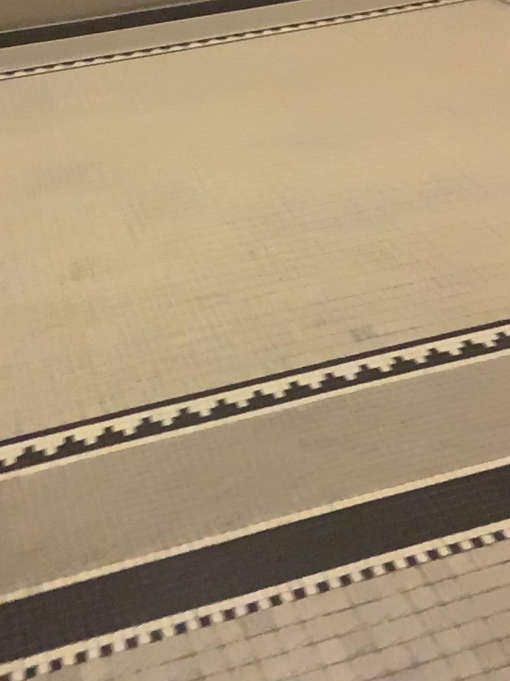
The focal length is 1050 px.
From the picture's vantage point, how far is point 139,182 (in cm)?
309

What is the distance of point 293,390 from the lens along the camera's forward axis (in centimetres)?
221

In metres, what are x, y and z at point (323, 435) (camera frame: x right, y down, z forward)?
(0.13, 0.18, 2.09)

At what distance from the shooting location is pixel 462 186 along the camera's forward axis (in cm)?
293

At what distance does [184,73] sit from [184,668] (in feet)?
8.93

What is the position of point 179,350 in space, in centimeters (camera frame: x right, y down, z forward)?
(-17, 2, 234)

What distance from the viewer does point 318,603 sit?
1.74 meters

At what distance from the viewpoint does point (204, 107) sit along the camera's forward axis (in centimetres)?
358

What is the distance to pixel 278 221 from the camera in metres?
2.82

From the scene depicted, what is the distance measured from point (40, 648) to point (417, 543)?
64 centimetres

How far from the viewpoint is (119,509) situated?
1941mm

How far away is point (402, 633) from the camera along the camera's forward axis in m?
1.68

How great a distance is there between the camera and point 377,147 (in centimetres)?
321

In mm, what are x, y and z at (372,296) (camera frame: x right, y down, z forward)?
(276, -105, 2481)
